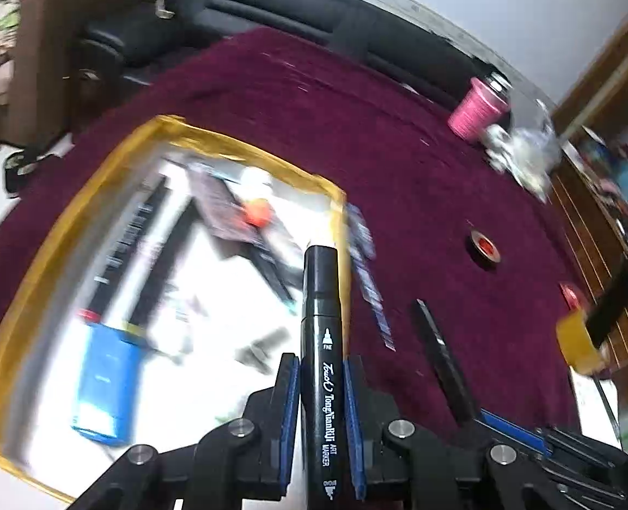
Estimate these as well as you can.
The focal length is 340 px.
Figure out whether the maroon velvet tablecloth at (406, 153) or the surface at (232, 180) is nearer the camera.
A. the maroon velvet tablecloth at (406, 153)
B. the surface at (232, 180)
B. the surface at (232, 180)

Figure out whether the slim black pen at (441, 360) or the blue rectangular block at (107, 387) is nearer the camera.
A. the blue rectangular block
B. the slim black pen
A. the blue rectangular block

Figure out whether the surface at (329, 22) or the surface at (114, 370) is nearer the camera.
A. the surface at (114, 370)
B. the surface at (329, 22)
A. the surface at (114, 370)

